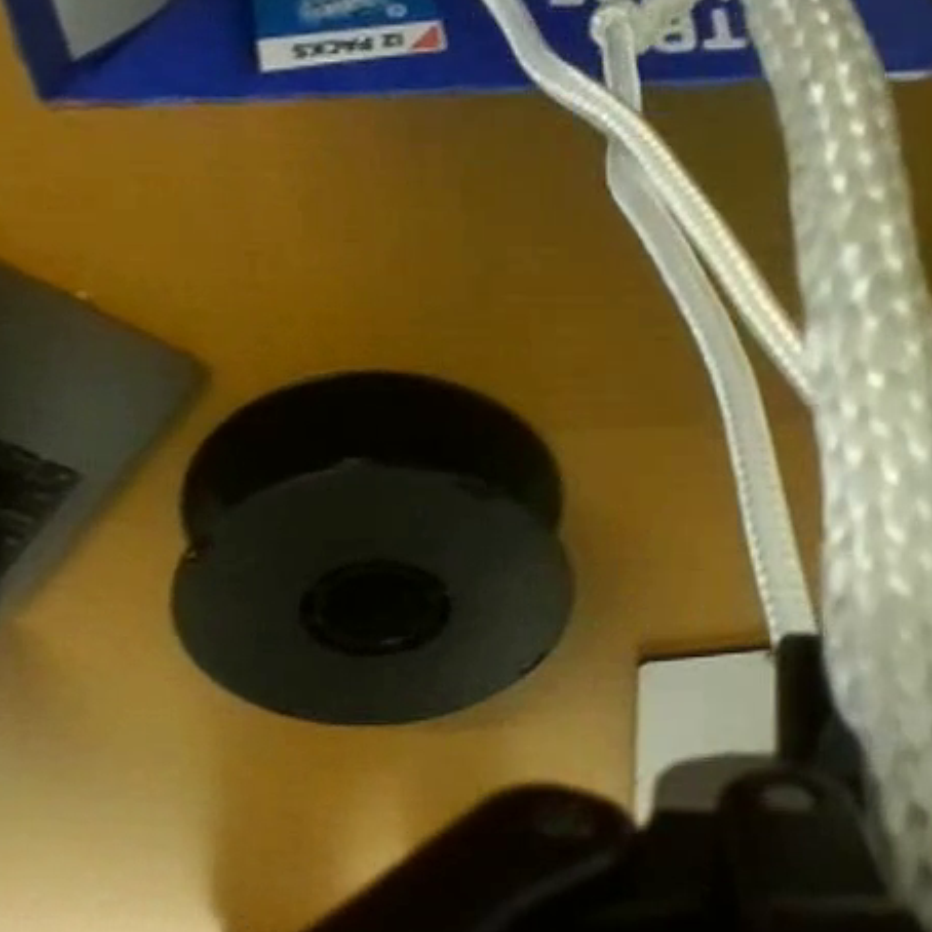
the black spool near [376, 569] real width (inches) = 6.9
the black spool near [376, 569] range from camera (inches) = 28.7
